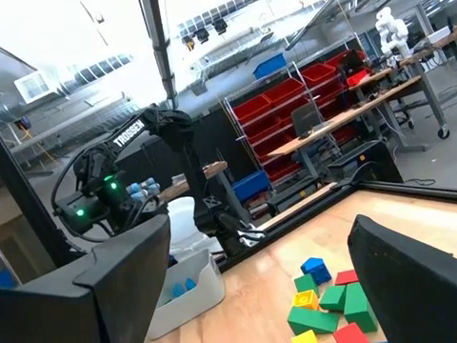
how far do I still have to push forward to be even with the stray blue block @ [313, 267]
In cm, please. 32.2 centimeters
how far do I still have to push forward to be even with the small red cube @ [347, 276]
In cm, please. 27.7 centimeters
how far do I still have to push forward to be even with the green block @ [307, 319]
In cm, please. 22.6 centimeters
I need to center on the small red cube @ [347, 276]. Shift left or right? Right
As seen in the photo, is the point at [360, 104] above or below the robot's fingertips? Above
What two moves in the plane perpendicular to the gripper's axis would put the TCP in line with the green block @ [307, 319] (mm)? Right 89 millimeters, down 280 millimeters
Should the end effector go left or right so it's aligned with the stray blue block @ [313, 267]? Right
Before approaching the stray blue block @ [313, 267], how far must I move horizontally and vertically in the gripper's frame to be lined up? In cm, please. Right 12.0 centimeters, down 26.7 centimeters
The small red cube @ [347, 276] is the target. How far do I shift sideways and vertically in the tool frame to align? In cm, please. Right 15.9 centimeters, down 24.9 centimeters
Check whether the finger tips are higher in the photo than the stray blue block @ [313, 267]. Yes
